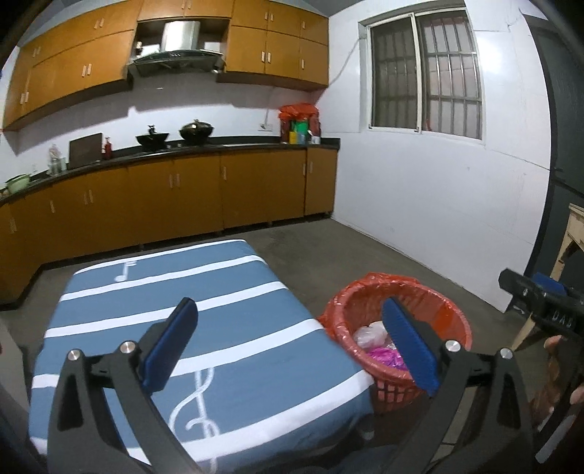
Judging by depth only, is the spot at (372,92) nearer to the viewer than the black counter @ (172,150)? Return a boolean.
false
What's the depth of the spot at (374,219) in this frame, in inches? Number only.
74.6
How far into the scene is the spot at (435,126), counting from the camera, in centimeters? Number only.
135.1
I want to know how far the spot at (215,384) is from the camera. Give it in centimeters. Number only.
23.6
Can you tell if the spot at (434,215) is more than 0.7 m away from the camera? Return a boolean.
true
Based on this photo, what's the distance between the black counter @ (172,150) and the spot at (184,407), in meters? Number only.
1.706
